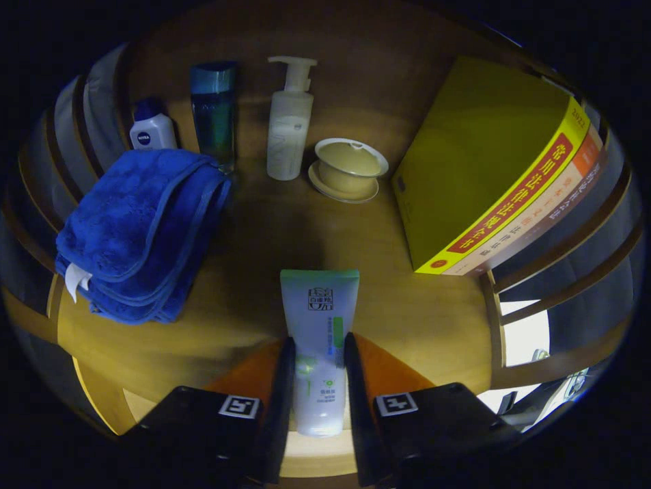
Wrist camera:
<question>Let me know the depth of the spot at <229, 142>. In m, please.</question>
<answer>0.251 m.</answer>
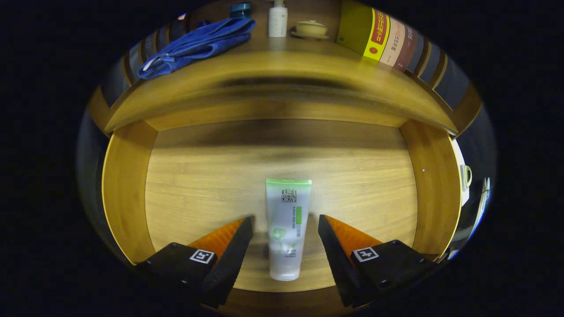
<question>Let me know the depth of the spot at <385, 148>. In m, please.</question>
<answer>0.209 m.</answer>
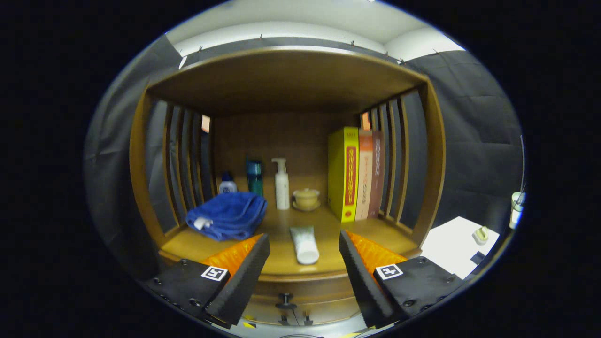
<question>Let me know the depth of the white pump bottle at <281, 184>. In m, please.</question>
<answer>0.508 m.</answer>
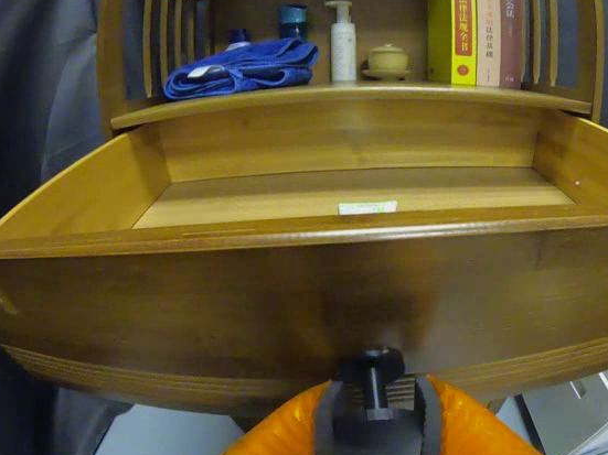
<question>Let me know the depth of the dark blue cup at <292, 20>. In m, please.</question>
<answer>0.572 m.</answer>
